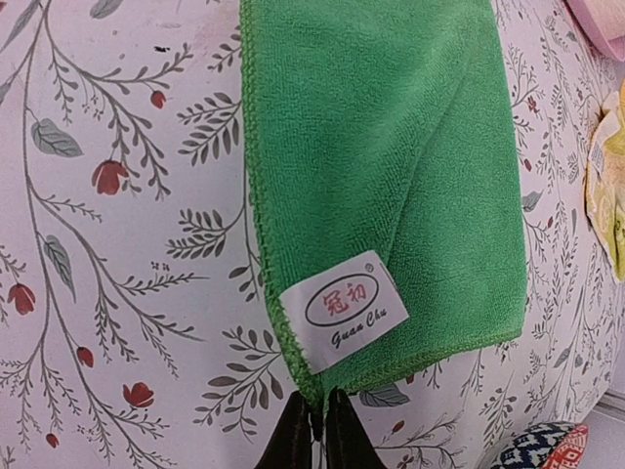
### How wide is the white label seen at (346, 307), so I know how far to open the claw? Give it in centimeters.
4.2 cm

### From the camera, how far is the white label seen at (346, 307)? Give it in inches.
4.8 in, roughly.

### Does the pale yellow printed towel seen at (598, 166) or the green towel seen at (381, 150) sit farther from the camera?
The pale yellow printed towel.

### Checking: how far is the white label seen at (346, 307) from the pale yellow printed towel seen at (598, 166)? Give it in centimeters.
~28.8 cm

